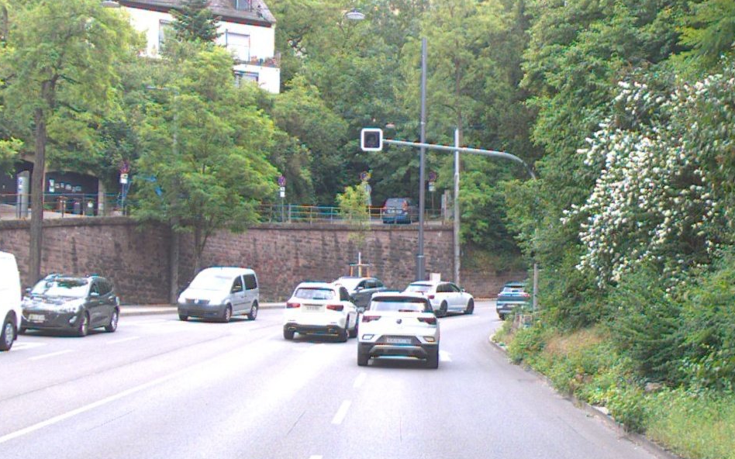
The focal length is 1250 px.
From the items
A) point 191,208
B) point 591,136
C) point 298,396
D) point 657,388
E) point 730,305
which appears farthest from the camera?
point 191,208

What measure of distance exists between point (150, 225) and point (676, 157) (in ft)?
129

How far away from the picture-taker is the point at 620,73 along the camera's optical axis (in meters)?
20.9

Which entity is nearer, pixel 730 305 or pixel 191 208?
pixel 730 305

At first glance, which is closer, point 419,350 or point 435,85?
point 419,350

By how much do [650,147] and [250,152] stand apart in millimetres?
38428

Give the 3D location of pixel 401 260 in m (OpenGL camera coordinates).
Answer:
(1.90, -1.63, -69.96)

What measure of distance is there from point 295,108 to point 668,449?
66415mm

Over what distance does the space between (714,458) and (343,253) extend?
5645cm

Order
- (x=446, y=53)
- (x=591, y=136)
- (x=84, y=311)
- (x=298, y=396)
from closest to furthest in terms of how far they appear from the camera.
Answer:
(x=298, y=396) < (x=591, y=136) < (x=84, y=311) < (x=446, y=53)

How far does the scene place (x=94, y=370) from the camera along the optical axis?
22943 mm

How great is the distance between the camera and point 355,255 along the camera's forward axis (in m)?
67.7

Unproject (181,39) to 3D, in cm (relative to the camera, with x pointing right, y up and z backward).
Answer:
(-1164, 1139, -8081)

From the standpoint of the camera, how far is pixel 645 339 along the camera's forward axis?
17761 mm

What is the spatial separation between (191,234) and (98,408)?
4211 centimetres

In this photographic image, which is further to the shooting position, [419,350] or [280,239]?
[280,239]

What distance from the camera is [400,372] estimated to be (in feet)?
82.1

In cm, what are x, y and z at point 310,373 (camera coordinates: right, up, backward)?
(-111, -265, -2427)

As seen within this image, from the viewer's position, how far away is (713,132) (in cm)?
1524

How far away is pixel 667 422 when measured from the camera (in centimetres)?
1317

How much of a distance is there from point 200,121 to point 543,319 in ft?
85.8

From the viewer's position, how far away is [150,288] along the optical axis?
55.0 meters

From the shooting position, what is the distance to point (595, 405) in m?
17.8
